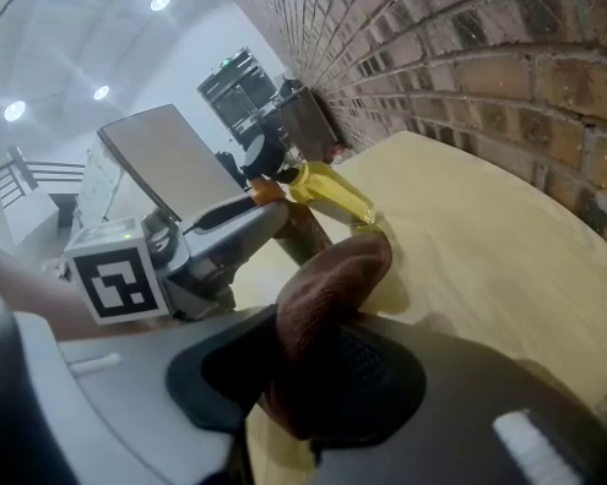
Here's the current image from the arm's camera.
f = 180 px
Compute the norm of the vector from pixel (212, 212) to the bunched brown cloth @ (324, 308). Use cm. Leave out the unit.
16.8
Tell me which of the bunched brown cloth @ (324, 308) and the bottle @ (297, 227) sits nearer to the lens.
bunched brown cloth
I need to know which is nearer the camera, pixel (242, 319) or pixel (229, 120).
pixel (242, 319)
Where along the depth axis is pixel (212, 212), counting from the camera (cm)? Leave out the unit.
19.6
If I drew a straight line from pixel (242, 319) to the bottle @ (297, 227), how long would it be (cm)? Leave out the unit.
11.8
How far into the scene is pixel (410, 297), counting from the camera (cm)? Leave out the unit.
18.1
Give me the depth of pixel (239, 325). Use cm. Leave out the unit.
8.2
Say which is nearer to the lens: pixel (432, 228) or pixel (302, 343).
pixel (302, 343)
